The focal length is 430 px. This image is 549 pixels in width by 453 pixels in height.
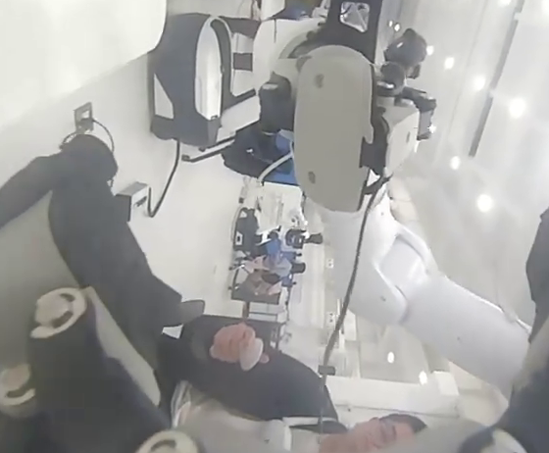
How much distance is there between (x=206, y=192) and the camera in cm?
368.0

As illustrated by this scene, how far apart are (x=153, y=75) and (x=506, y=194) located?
4.810 m

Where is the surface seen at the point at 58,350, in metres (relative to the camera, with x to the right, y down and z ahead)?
(-0.031, 0.018, 0.076)

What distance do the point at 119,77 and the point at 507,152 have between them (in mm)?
5078

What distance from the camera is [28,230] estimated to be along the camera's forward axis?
3.38 inches

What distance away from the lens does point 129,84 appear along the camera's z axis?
2106 millimetres

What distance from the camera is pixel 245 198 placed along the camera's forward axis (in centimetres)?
521.8

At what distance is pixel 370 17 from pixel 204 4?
2.850 meters

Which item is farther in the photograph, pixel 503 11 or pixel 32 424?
pixel 503 11

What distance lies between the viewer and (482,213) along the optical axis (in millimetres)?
5680

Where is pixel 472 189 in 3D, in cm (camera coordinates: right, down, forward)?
(289.4, -55.1, 590.0)

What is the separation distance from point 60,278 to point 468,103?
6.864 m

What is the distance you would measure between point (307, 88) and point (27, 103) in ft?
0.710

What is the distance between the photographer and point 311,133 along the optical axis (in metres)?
0.204

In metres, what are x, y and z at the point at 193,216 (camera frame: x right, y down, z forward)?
(-0.564, -0.113, 3.453)

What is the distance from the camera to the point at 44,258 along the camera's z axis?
0.084m

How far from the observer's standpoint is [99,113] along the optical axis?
74.48 inches

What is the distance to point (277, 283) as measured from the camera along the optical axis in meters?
5.712
